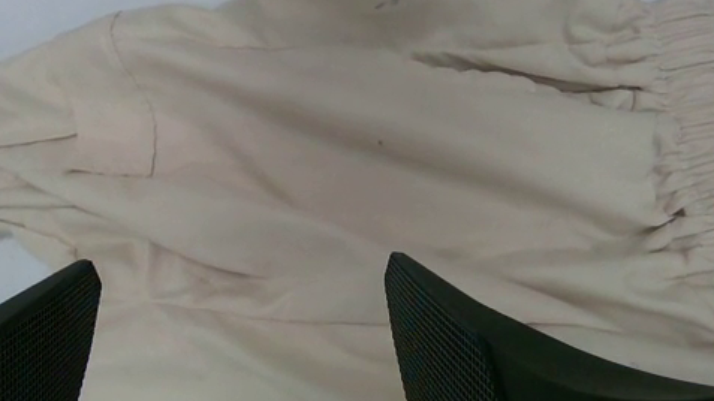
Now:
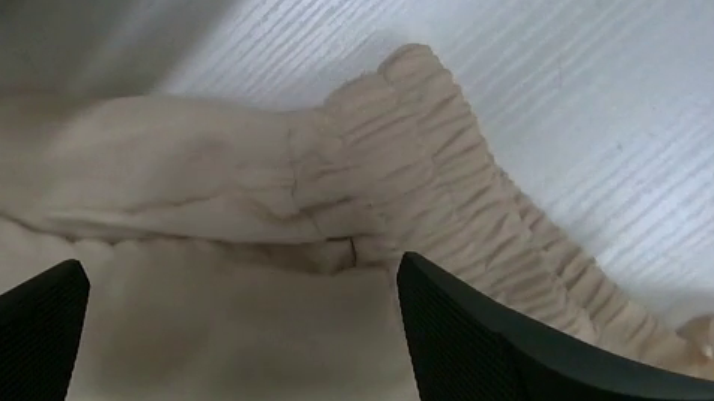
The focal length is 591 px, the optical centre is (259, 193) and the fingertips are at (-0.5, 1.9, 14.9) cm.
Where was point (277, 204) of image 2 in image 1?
[590, 55]
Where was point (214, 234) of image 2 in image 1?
[535, 70]
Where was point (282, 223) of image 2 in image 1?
[589, 69]
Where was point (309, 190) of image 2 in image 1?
[618, 49]
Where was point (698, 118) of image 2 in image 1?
out of view
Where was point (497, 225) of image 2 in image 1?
out of view
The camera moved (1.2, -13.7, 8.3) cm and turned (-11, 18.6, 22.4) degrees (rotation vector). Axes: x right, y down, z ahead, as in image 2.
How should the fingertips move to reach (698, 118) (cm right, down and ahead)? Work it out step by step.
Match in image 1: out of view, so can't triangulate
Depth by eye ≈ 16.5 cm
Right of the camera = (x - centre x) × depth / focal length = (698 - 259) × 16.5 / 591 = 12.3 cm
Down from the camera = (y - centre y) × depth / focal length = (118 - 193) × 16.5 / 591 = -2.1 cm
From the fingertips = (right, down, depth) - fingertips = (12.3, -2.1, 16.5) - (-0.5, 1.9, 14.9) = (12.8, -4.0, 1.6) cm
Is that point where the fingertips would close? no
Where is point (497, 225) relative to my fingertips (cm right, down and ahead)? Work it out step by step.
Match in image 1: out of view, so can't triangulate
Depth by eye ≈ 17.2 cm
Right of the camera = (x - centre x) × depth / focal length = (497 - 259) × 17.2 / 591 = 6.9 cm
Down from the camera = (y - centre y) × depth / focal length = (225 - 193) × 17.2 / 591 = 0.9 cm
From the fingertips = (right, down, depth) - fingertips = (6.9, 0.9, 17.2) - (-0.5, 1.9, 14.9) = (7.4, -1.0, 2.3) cm
Is that point where the fingertips would close? no
